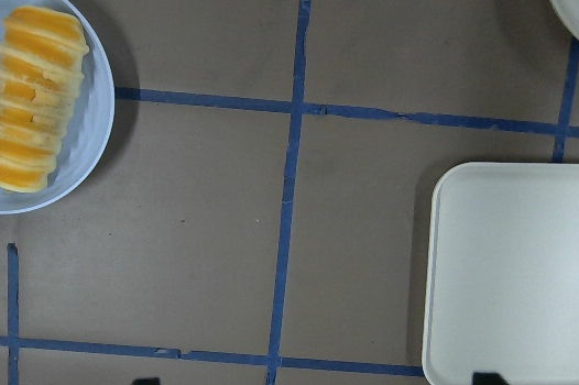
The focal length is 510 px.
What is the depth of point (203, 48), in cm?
44.0
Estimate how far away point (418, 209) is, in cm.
46.3
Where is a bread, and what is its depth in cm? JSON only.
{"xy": [36, 73], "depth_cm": 40.0}
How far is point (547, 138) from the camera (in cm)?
45.3
